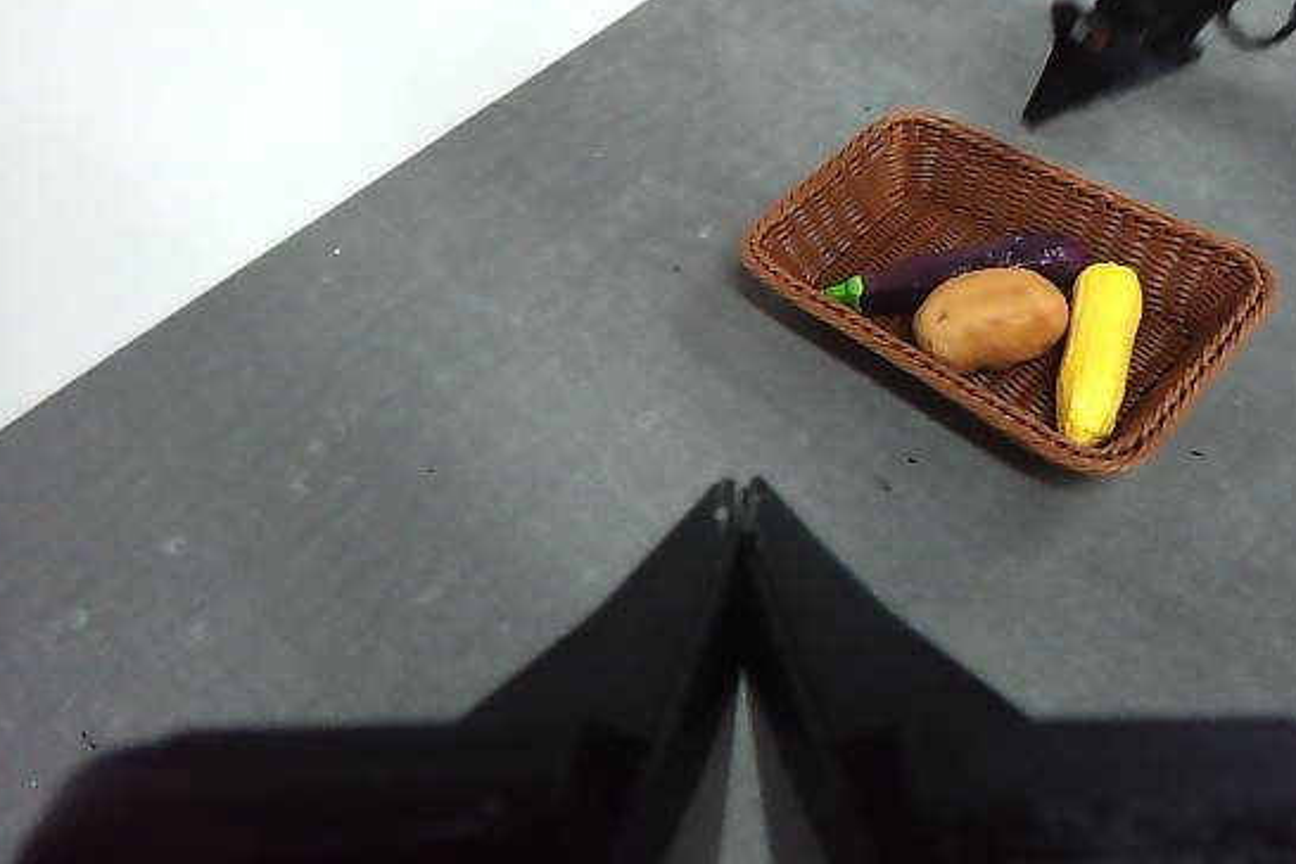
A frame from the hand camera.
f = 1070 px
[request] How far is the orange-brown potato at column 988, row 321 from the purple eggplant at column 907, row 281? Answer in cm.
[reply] about 7.3 centimetres
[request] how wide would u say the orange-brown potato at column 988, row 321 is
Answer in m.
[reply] about 0.062 metres
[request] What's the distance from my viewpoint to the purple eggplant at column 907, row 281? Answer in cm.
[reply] about 70.7 centimetres
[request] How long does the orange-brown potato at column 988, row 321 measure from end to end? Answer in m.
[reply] about 0.095 metres
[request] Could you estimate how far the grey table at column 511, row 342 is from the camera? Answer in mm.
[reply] about 767 millimetres
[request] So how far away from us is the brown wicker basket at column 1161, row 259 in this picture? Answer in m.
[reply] about 0.690 metres
